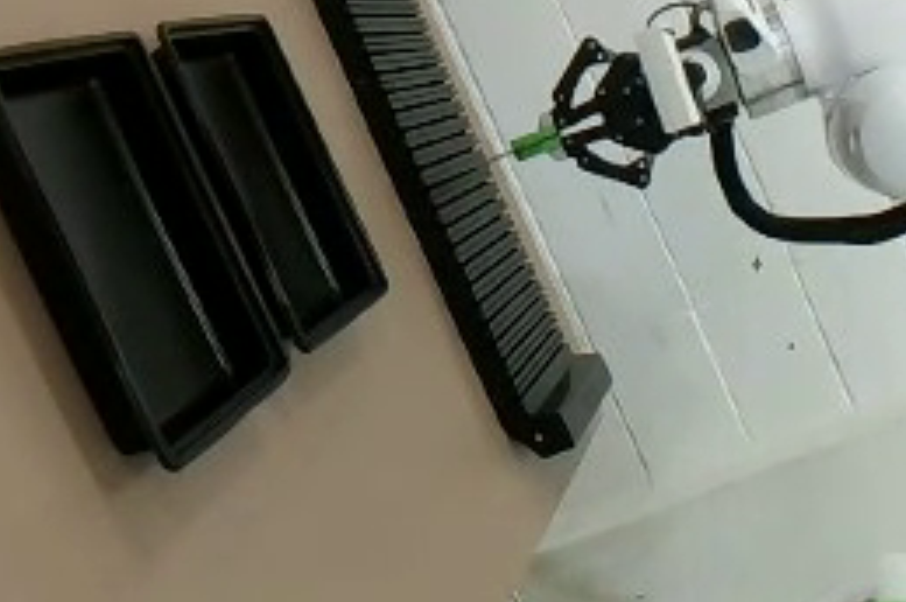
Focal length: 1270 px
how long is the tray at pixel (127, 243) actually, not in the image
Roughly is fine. 0.19m
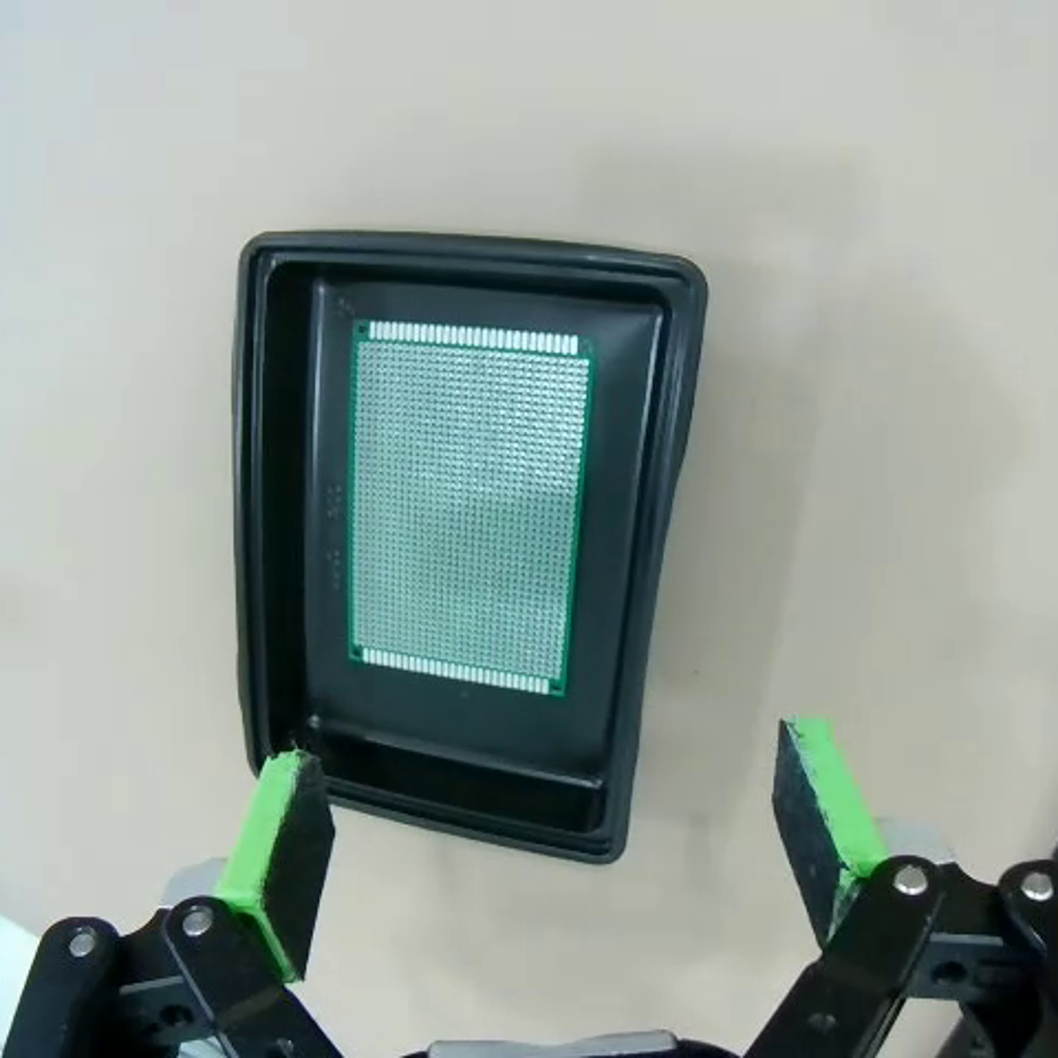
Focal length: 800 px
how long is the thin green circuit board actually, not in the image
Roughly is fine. 0.12m
